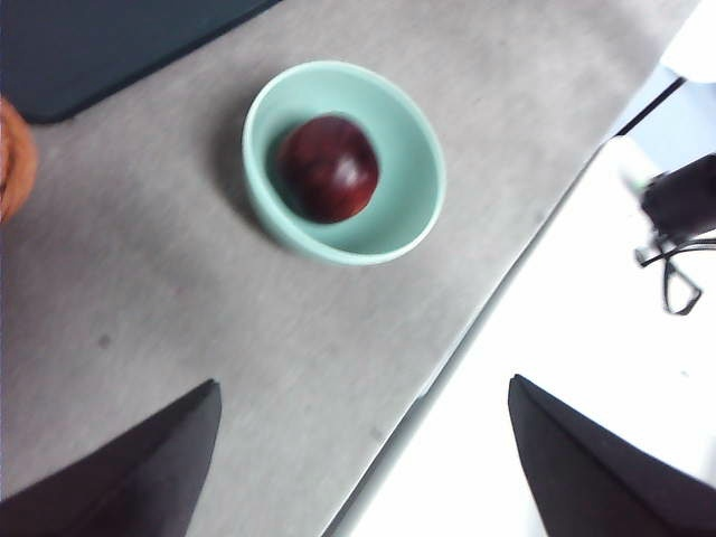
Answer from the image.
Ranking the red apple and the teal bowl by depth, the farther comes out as the teal bowl.
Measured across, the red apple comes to 54 millimeters.
